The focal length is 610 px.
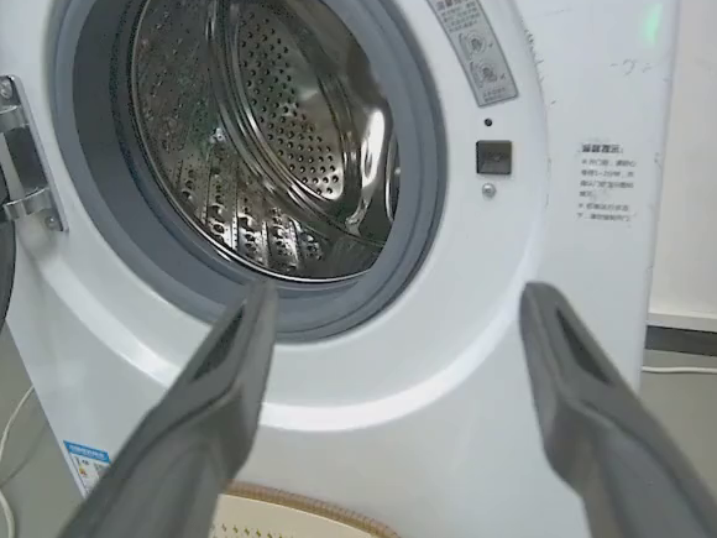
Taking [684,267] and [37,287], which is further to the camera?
[684,267]

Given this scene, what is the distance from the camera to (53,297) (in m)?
0.60

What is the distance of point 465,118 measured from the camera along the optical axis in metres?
0.38

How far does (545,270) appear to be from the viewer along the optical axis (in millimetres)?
379

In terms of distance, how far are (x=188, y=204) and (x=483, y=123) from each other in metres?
0.34

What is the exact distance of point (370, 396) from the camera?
1.678 feet

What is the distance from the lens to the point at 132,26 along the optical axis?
51.4cm

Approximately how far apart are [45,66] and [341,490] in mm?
440

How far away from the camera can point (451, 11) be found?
1.156 ft

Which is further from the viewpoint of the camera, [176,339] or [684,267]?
[684,267]

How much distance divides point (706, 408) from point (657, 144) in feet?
2.19

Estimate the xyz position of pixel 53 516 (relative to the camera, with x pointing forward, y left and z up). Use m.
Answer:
(0.804, 0.396, -0.322)

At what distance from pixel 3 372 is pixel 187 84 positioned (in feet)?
2.72

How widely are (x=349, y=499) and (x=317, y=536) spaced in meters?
0.05

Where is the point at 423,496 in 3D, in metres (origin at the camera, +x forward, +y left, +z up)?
(0.520, -0.056, -0.194)

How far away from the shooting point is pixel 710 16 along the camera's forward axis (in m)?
0.73

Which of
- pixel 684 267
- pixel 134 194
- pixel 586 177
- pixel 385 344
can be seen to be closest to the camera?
pixel 586 177

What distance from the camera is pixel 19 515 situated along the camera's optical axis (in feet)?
2.68

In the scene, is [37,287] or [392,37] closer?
[392,37]

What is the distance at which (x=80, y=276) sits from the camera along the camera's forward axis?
0.59m

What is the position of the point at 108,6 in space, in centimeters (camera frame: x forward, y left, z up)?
(47.0, 19.1, 20.1)

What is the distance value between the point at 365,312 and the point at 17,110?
0.34 meters

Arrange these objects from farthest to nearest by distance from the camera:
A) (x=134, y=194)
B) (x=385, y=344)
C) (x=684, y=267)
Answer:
(x=684, y=267), (x=134, y=194), (x=385, y=344)
